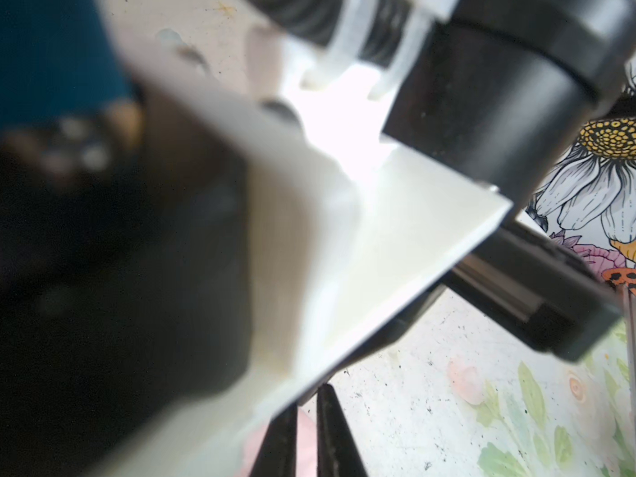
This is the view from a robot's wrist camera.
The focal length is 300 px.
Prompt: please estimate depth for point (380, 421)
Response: Point (380, 421) has a depth from the camera of 0.226 metres.

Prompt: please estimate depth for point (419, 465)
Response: Point (419, 465) has a depth from the camera of 0.226 metres.

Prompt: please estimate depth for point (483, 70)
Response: Point (483, 70) has a depth from the camera of 0.064 metres.

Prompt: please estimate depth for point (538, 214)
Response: Point (538, 214) has a depth from the camera of 0.531 metres.

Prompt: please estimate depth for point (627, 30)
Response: Point (627, 30) has a depth from the camera of 0.063 metres.

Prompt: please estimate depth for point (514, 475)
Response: Point (514, 475) has a depth from the camera of 0.260 metres.

